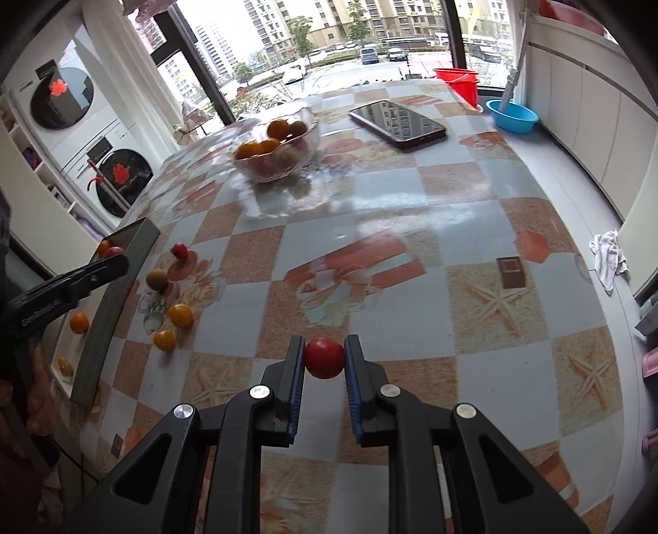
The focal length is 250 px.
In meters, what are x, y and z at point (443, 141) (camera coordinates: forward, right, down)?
(0.240, 0.142, -0.164)

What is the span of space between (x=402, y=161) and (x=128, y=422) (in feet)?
1.28

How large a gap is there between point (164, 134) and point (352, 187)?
1.97 m

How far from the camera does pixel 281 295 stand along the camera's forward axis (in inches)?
7.54

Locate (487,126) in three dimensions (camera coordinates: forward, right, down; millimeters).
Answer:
(234, 218, -205)

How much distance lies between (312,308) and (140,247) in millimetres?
290

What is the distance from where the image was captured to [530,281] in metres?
0.13

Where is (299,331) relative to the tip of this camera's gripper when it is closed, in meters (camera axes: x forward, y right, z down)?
(0.041, -0.017, -0.002)

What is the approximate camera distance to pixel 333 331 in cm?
16.3

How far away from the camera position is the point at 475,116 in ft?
0.83

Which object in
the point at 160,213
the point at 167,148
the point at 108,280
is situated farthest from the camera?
the point at 167,148

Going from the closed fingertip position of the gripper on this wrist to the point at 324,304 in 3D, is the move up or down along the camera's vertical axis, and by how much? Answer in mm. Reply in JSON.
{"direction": "up", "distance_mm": 20}

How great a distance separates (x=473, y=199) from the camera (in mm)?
182

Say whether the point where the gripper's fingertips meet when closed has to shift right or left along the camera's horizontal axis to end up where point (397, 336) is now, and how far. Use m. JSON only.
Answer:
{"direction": "right", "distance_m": 0.045}

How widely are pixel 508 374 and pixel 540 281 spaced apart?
0.07 metres

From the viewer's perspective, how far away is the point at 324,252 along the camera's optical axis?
0.663ft

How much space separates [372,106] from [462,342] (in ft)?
1.23

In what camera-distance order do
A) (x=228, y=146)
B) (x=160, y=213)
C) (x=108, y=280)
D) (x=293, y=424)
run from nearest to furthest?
1. (x=293, y=424)
2. (x=108, y=280)
3. (x=160, y=213)
4. (x=228, y=146)

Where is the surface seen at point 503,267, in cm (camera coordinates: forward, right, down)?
(14.3, 12.6, -1.0)

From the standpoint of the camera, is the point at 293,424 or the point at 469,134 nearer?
the point at 293,424

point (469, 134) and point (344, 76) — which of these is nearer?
point (469, 134)

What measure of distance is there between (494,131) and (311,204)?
0.852ft

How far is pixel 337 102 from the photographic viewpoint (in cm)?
40.3

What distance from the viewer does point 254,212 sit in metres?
0.27

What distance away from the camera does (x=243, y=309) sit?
0.644 feet

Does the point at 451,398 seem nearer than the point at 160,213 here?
Yes

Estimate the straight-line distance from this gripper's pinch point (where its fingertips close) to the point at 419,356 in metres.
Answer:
0.06
